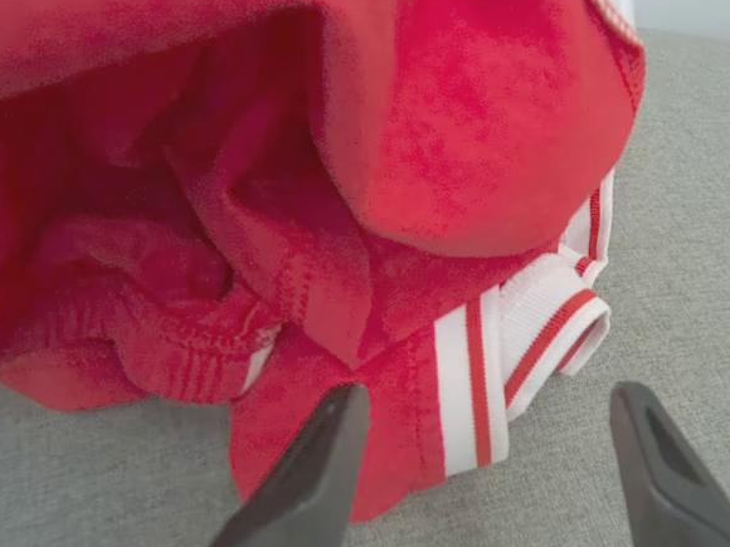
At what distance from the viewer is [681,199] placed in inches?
8.91

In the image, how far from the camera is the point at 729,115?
0.898ft

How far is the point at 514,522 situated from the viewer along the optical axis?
0.441 feet

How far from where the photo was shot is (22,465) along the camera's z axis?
0.511 ft

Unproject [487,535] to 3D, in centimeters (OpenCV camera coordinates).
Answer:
(2.7, 6.0, 13.3)

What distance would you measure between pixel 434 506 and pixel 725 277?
140 millimetres

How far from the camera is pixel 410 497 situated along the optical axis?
138 mm

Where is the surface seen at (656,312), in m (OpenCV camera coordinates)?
(0.094, 0.011, 0.187)

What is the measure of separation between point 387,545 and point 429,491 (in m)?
0.016

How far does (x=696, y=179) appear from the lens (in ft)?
0.772

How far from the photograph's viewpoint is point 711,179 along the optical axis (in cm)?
23.7

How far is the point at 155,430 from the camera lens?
0.158 metres

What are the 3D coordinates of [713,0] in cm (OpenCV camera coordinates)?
(27.7, -22.3, 48.5)

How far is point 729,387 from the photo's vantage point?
169mm
